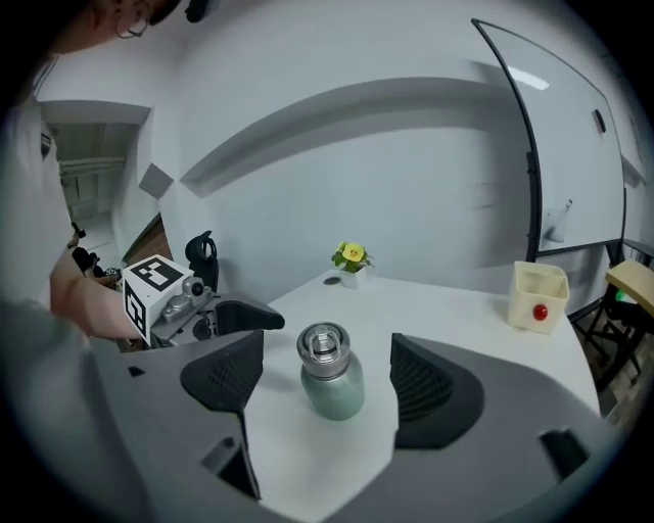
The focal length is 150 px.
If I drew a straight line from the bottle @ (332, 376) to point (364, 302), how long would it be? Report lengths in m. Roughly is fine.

0.31

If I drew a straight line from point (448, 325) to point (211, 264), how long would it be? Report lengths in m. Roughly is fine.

0.92

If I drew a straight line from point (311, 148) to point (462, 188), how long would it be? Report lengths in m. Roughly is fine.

0.73

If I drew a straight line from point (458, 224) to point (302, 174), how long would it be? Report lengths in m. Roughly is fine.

0.78

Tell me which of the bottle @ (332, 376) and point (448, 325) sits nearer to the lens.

bottle @ (332, 376)

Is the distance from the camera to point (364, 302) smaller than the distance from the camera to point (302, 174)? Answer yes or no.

Yes.

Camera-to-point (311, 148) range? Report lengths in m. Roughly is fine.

0.64

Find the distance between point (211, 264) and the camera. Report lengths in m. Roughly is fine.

0.65

